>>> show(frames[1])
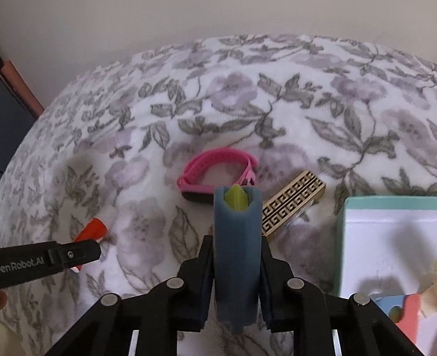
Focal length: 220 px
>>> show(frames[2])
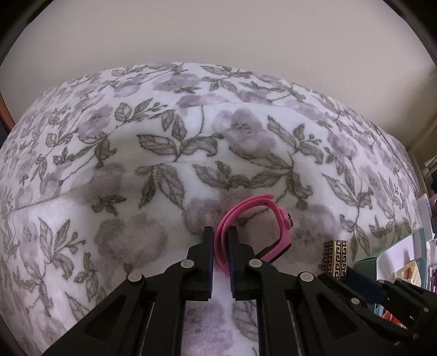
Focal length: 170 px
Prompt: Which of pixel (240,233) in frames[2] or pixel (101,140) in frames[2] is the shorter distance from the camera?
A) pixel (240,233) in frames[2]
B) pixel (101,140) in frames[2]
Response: A)

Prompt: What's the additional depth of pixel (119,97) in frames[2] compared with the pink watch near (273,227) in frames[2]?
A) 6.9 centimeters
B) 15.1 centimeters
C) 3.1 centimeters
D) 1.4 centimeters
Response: A)

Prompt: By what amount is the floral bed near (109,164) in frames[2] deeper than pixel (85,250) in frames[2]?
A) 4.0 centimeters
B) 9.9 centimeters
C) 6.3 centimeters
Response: A)

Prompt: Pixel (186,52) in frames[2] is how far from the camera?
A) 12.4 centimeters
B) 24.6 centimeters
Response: B)

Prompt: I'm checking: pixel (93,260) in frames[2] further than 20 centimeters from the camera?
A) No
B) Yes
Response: A)

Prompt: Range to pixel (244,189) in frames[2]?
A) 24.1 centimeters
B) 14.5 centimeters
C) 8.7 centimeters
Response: B)

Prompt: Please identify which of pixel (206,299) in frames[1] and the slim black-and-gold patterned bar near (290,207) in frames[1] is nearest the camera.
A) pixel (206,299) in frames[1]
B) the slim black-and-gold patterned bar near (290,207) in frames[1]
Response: A)

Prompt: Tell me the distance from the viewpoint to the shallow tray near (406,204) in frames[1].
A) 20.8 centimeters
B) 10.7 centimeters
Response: B)

